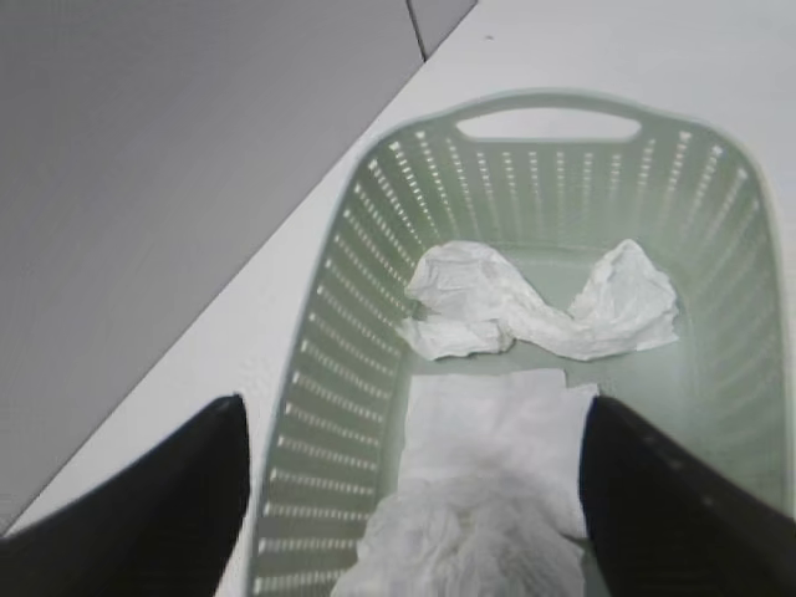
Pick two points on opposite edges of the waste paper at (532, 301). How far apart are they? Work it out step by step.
Actual span ≈ 11.7 cm
Opposite edges: (419, 302), (676, 300)
Span in the image = √((676 - 419)² + (302 - 300)²) = 257 px
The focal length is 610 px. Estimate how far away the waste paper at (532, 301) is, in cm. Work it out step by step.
Depth = focal length · actual span / span in the image = 610 · 11.7 / 257 = 27.8 cm
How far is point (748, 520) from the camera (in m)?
0.076
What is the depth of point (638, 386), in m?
0.263
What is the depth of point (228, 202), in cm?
34.5
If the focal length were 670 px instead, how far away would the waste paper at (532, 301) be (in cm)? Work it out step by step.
Depth = focal length · actual span / span in the image = 670 · 11.7 / 257 = 30.5 cm
